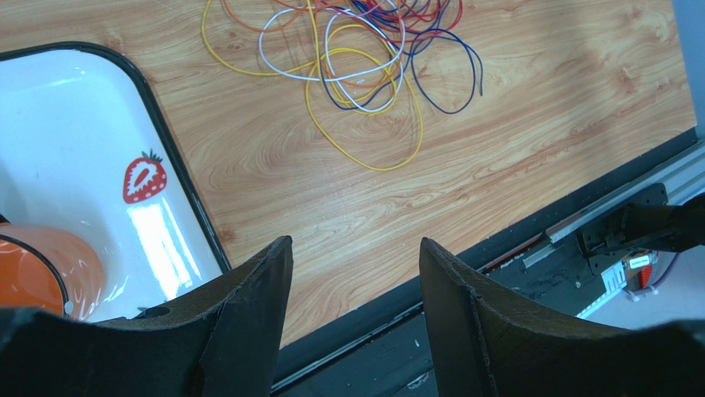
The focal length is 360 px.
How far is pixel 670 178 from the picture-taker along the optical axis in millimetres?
561

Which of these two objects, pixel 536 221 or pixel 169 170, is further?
pixel 536 221

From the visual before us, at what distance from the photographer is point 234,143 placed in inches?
12.38

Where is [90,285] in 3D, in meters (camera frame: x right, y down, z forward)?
(-0.177, 0.055, 0.234)

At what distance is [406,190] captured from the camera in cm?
38.1

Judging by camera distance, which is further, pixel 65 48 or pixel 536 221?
pixel 536 221

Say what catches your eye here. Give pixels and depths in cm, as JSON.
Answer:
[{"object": "orange cup", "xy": [42, 273], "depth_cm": 19.2}, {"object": "white strawberry-print tray", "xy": [82, 124], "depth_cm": 26.8}]

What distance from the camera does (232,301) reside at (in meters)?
0.081

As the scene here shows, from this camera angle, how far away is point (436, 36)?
1.295 feet

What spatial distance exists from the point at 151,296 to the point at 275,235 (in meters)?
0.110

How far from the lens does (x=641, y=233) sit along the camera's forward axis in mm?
474

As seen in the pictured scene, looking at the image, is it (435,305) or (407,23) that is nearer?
(435,305)

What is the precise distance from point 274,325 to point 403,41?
13.29 inches

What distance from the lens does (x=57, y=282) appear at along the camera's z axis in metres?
0.192

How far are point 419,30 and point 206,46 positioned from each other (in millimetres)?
220

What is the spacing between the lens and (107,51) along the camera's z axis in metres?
0.263

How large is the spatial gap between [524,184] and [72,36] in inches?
18.63

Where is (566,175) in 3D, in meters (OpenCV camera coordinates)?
(0.279, -0.036, 0.474)
